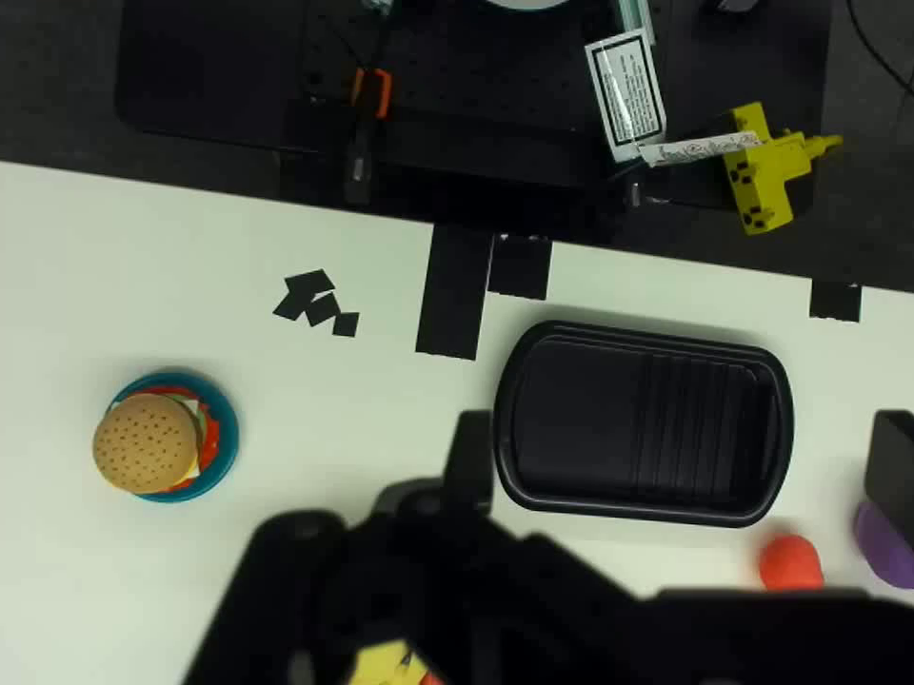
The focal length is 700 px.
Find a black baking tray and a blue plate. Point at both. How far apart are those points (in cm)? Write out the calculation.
Black baking tray: at (642, 417), depth ≈ 60.2 cm
Blue plate: at (177, 379), depth ≈ 54.0 cm
Offset across the image ≈ 37.0 cm
Depth offset = 60.2 - 54.0 = 6.2 cm
Straight-line distance = sqrt(offset across the image^2 + depth offset^2) = sqrt(37.0^2 + 6.2^2) = 37.5 cm
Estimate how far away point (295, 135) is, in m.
0.557
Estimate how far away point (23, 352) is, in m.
0.532
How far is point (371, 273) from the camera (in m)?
0.571
